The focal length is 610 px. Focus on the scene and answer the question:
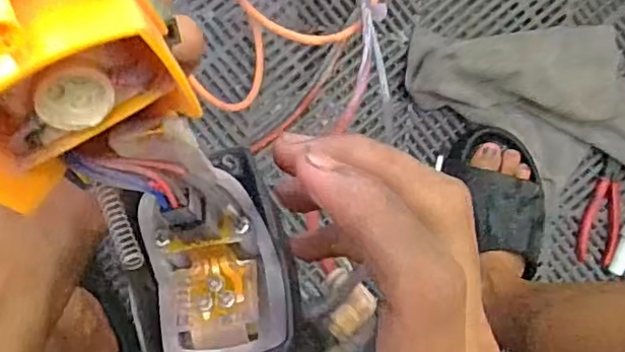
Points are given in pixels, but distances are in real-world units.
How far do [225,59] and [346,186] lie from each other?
63.7cm

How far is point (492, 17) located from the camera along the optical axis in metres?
0.79

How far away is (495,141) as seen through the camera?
758 millimetres

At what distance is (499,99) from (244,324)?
0.66 m

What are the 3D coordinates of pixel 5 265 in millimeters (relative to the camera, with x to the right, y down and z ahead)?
(-96, 28, 194)

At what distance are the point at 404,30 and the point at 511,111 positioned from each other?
168mm

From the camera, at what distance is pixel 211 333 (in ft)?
0.54

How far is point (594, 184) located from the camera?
0.80 m

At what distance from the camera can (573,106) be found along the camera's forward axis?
768 millimetres

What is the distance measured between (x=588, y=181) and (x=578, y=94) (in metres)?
0.12

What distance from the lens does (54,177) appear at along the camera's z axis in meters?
0.13

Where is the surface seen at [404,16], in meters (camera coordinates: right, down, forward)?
(0.116, -0.200, 0.784)

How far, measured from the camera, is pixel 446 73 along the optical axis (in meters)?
0.72

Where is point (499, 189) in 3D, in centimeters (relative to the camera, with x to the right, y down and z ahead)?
(21.9, 1.6, 71.3)

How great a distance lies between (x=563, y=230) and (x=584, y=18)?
27.8 centimetres

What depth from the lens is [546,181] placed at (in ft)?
2.62

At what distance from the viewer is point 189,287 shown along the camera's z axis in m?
0.17
